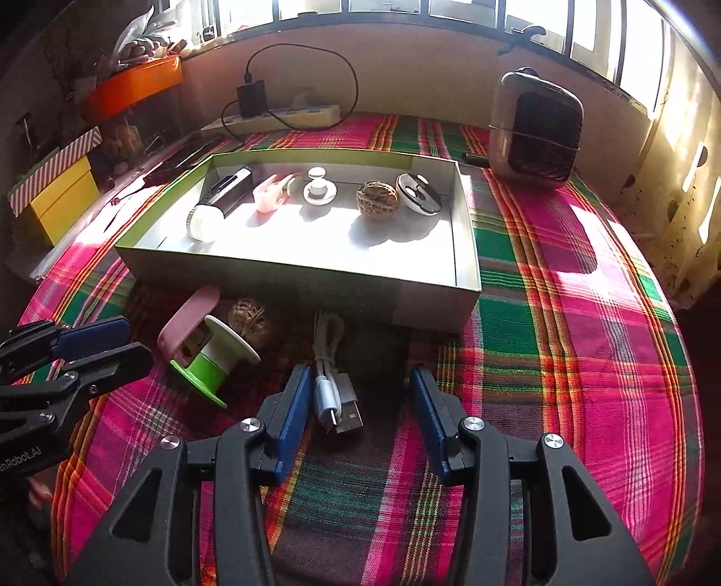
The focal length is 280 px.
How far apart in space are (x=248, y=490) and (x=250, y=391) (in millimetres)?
75

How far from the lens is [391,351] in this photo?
0.137 meters

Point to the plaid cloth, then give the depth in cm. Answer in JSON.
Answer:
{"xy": [563, 360], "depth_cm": 12.8}

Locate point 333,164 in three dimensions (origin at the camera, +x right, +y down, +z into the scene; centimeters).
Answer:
(-2.3, -12.3, 22.5)

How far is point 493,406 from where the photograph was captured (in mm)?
116

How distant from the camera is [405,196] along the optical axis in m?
0.187

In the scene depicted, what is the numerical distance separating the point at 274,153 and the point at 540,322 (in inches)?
10.10

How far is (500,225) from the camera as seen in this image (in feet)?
0.678

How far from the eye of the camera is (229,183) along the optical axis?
210 mm

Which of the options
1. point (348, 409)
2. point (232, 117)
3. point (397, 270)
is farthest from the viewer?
point (232, 117)

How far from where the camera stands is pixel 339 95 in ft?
1.396

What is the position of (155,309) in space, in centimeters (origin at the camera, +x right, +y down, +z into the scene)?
(-14.0, 0.5, 15.3)

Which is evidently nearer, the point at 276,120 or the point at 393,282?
the point at 393,282

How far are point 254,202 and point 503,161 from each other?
0.260 metres

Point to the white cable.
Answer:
(335, 397)

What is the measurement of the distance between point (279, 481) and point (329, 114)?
45.6 cm

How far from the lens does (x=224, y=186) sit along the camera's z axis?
0.206 m

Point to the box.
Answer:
[464, 252]

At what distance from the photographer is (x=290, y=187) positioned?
0.216 metres

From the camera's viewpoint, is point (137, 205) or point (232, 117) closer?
point (137, 205)
